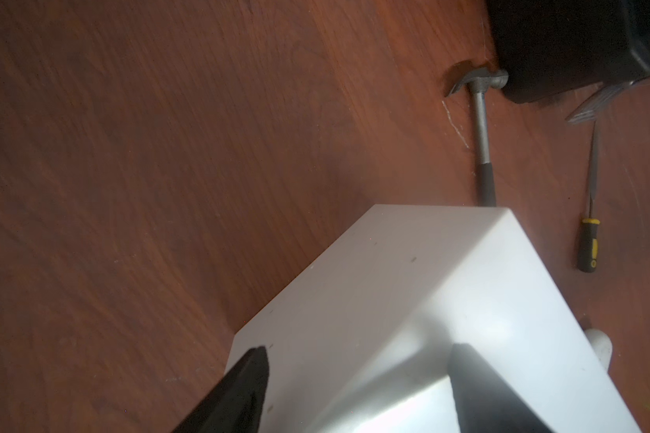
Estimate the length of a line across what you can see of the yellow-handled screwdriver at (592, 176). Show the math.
Real size ≈ 18.0 cm
Opposite edges: (586, 272), (597, 120)
Size in pixels = sqrt((597 - 586)^2 + (272 - 120)^2) = 152 px
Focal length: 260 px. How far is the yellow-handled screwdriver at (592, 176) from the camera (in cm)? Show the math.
Distance = focal length * real size / size in pixels = 260 * 18.0 / 152 = 30.8 cm
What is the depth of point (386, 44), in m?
0.244
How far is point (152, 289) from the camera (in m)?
0.189
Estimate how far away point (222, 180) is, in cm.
20.2
